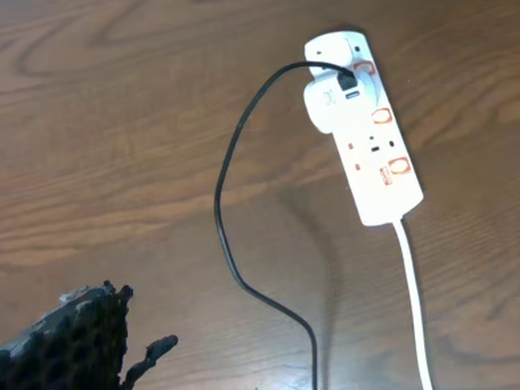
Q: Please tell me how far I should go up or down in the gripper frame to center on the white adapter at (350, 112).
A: Down: 6.6 cm.
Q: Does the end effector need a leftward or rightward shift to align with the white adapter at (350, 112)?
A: Right.
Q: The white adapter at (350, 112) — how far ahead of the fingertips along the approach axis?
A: 31.8 cm.
